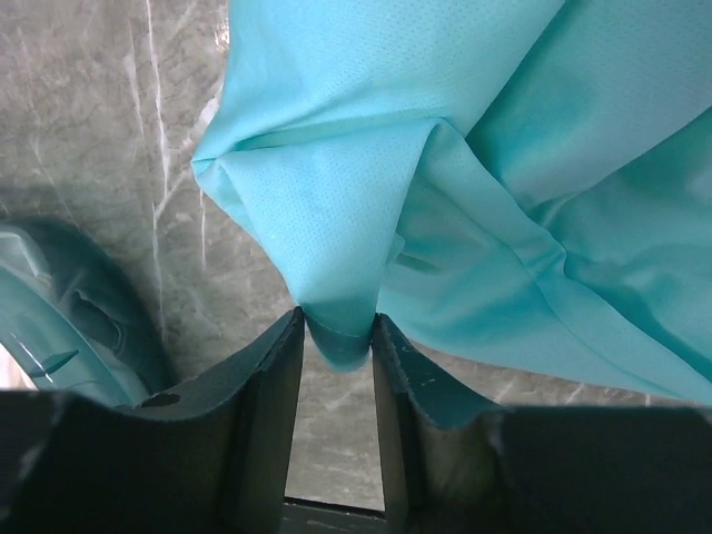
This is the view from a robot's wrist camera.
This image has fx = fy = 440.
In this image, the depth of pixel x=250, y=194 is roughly 6 inches.
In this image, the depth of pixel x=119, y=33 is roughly 8 inches.
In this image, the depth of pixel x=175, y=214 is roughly 9 inches.
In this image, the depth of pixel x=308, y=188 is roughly 5 inches.
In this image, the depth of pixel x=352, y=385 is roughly 10 inches.
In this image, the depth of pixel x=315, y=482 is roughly 12 inches.
